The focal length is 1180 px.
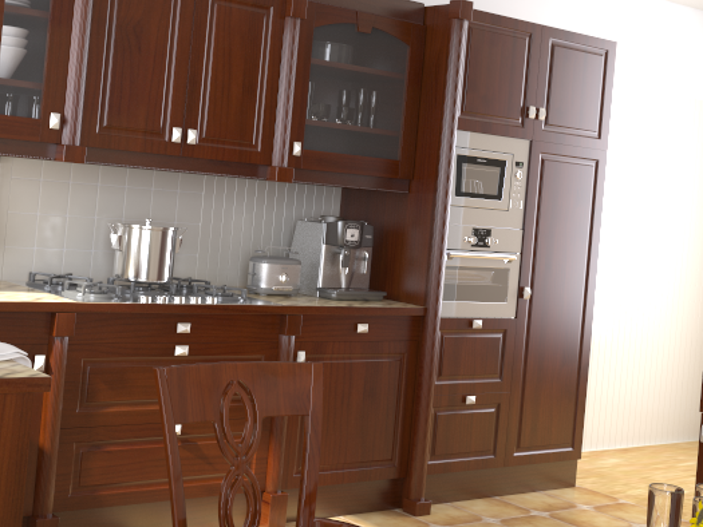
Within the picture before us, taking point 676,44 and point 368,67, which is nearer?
point 368,67

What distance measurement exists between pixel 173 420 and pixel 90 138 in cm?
222

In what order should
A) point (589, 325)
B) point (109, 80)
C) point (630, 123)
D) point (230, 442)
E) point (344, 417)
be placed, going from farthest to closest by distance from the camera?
point (630, 123), point (589, 325), point (344, 417), point (109, 80), point (230, 442)

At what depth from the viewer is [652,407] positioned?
22.0 feet

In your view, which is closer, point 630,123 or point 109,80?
point 109,80

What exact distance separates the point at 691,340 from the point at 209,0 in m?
3.94

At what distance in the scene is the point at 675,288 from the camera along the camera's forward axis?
6.75 metres

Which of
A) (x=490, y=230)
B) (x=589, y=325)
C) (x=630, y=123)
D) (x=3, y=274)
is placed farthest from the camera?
(x=630, y=123)

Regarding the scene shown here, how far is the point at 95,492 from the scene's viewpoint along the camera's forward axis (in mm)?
3912

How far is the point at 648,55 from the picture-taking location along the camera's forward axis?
641 cm

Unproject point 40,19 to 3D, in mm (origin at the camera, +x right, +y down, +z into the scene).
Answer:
(-998, -784, 3728)

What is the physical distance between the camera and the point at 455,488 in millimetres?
4995

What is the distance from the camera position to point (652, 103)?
6467mm

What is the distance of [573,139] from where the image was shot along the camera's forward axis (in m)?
5.22

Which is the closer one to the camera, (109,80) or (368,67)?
(109,80)

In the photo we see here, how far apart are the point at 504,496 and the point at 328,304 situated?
1.32 m

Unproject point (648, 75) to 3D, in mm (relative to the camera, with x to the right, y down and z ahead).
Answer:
(1615, -1024, 6429)

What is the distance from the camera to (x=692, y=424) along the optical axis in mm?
6968

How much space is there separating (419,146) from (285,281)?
78 cm

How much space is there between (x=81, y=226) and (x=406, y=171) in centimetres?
131

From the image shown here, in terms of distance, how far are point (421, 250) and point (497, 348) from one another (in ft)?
1.96

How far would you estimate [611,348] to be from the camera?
6439 mm

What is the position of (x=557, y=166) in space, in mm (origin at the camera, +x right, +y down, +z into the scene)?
(897, -425, 5168)
